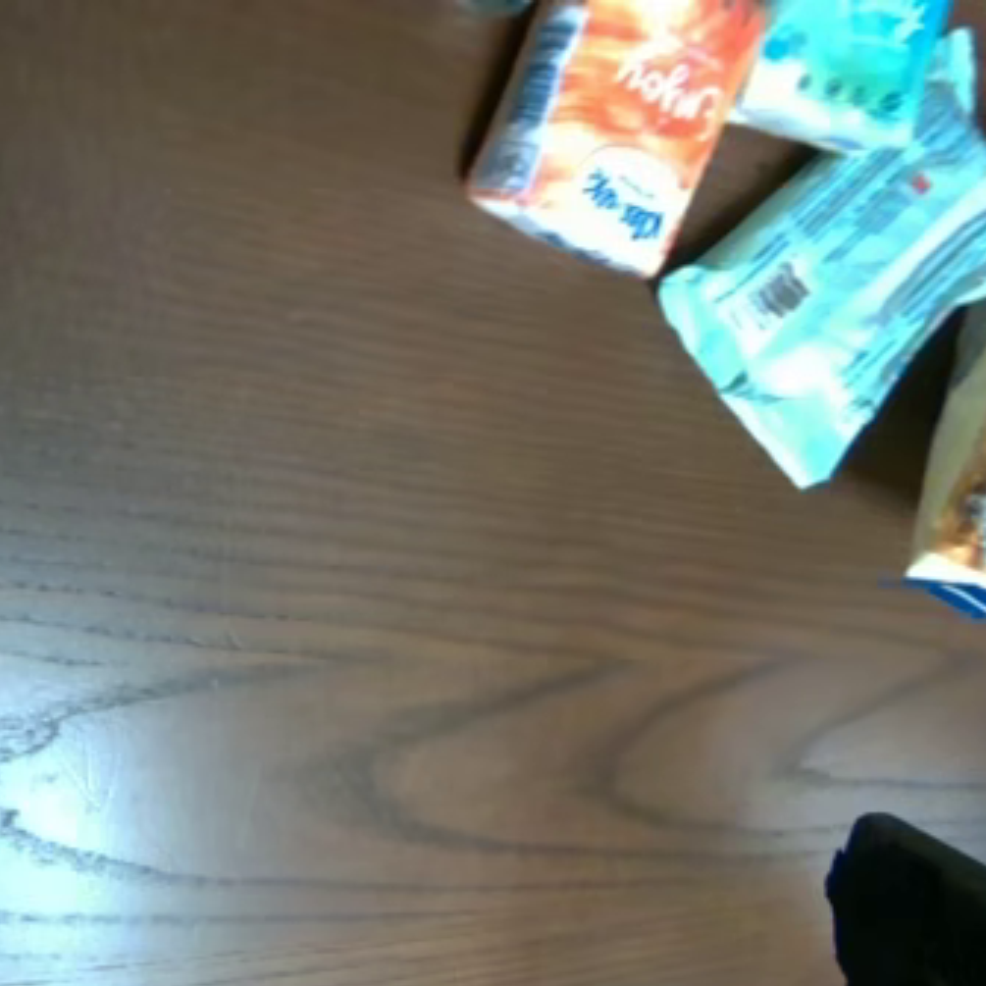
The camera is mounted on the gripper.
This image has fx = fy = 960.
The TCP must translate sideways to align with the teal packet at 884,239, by 15.0 centimetres to the right.
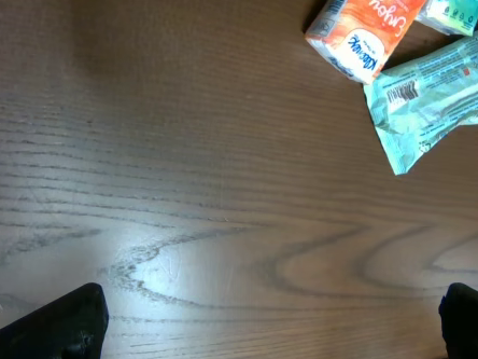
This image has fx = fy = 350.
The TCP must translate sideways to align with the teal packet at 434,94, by 12.3 centimetres to the right.
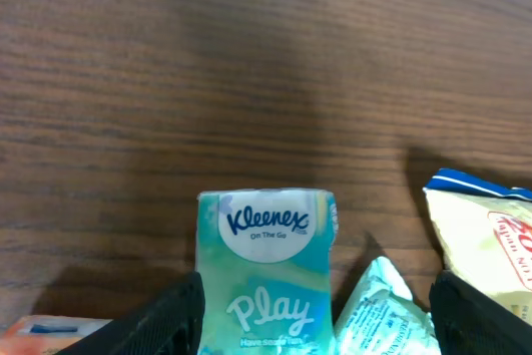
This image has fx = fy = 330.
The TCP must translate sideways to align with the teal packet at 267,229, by 1.7 centimetres to the left.
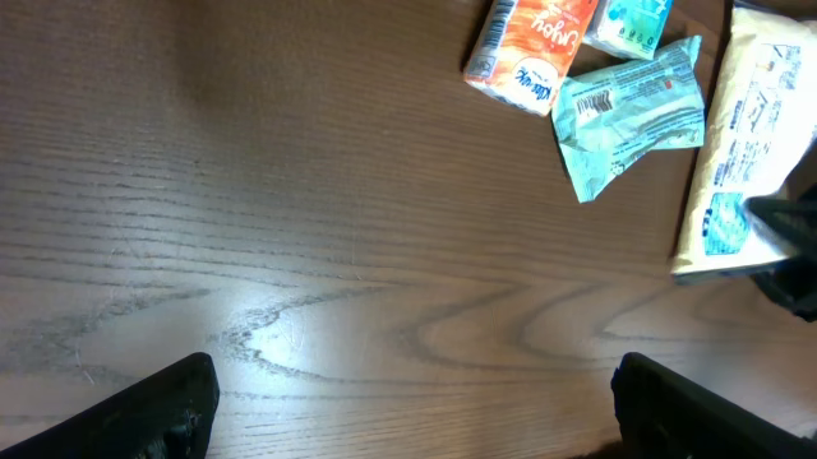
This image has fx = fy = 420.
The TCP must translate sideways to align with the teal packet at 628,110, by 13.9 centimetres to the right.
